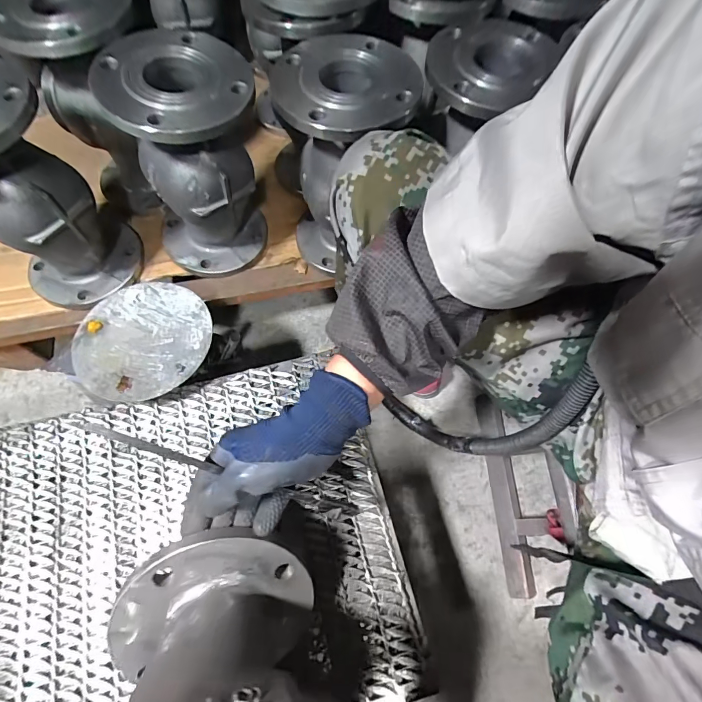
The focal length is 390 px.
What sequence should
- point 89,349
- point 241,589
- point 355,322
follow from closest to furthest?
1. point 355,322
2. point 241,589
3. point 89,349

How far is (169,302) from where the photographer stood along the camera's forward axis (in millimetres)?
518

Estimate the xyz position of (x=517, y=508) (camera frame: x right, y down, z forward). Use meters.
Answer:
(0.272, 0.256, 0.632)

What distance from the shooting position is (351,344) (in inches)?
10.99

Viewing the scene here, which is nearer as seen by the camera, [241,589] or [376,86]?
[241,589]

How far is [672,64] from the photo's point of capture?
0.17 m

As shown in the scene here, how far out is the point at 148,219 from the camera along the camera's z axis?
684mm

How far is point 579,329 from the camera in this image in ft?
1.18

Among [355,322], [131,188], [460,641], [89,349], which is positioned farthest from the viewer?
[131,188]

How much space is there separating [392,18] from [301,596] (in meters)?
0.63

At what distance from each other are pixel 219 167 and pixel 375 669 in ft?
1.97

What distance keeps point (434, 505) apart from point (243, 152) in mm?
618

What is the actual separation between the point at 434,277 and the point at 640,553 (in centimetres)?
24.8

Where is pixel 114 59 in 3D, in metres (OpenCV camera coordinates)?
(-0.257, -0.317, 0.421)

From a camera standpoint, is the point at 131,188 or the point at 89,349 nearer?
the point at 89,349

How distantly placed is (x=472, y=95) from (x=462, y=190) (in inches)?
11.37

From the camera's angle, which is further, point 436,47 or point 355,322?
point 436,47

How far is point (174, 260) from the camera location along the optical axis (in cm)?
64.9

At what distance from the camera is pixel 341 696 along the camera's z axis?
38.9 centimetres

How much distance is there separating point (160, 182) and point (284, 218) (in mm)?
244

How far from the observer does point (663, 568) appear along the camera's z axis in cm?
27.2

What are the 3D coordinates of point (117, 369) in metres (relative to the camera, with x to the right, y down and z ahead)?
(-0.285, 0.023, 0.474)

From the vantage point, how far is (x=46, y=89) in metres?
0.56
